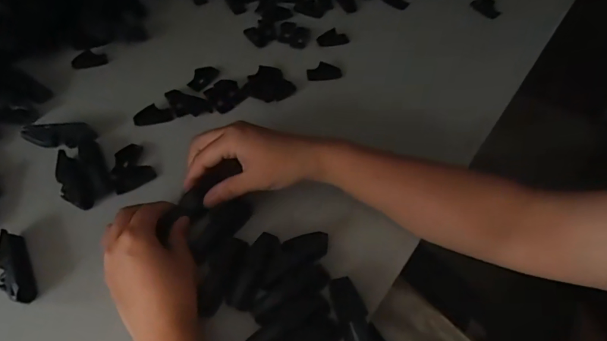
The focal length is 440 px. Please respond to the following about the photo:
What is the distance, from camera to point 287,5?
643mm

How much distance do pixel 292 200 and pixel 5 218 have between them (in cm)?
27.3

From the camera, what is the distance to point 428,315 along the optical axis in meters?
0.439

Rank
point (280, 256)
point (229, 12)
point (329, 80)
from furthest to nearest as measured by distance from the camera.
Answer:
point (229, 12) > point (329, 80) > point (280, 256)

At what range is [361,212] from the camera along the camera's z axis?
42.4 cm

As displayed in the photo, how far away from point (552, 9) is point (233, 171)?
21.08 inches

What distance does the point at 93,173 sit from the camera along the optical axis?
17.03 inches

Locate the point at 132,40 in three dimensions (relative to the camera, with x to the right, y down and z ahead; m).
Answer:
(-0.226, -0.172, 0.578)

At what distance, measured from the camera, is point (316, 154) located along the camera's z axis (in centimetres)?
39.3

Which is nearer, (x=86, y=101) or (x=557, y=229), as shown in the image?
(x=557, y=229)

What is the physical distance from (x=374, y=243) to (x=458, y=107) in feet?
0.807

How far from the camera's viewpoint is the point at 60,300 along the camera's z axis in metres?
0.362

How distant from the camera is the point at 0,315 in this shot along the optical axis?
1.143 ft

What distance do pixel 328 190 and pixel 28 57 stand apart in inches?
15.91

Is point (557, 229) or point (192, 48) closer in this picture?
point (557, 229)

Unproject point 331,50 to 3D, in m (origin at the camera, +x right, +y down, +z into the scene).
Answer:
(0.035, -0.155, 0.580)

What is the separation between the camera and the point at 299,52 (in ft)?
1.900

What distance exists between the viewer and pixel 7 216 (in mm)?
405

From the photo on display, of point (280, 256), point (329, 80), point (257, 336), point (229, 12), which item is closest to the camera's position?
point (257, 336)

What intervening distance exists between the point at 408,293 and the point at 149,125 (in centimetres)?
33.0

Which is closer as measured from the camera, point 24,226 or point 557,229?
point 557,229

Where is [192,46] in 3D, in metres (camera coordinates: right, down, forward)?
(-0.142, -0.157, 0.562)

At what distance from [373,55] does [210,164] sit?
0.287 meters
